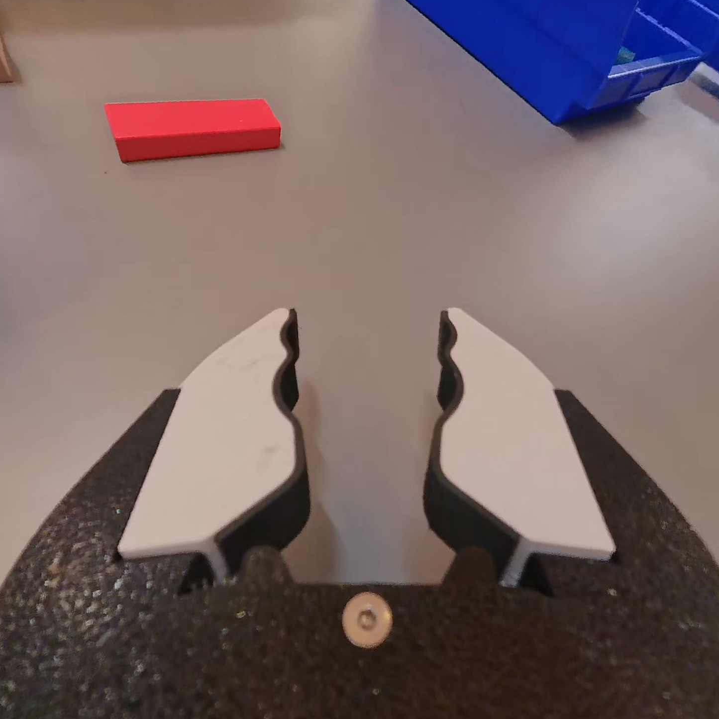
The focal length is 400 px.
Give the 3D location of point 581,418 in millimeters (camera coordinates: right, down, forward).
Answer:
(46, 12, 83)

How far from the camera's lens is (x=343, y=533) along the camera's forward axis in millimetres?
156

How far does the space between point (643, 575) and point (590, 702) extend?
0.072ft

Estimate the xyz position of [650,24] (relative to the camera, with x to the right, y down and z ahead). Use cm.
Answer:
(30.3, -35.0, 39.8)

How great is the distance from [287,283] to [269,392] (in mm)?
125

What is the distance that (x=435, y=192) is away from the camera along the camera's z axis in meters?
0.27

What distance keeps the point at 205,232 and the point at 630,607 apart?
219 millimetres

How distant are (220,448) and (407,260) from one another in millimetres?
180

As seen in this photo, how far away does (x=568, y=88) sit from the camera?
32.4 centimetres

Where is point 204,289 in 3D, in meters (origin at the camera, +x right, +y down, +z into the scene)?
(-0.074, -0.034, 0.193)

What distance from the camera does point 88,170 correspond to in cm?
21.1

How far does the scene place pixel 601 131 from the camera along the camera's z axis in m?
0.37

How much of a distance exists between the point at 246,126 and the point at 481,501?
248mm

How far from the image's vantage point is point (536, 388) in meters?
0.09

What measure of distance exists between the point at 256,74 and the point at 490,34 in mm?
226

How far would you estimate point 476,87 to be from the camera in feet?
1.15

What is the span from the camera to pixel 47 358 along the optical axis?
0.16 m

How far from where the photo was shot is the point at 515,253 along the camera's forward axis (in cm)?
25.6
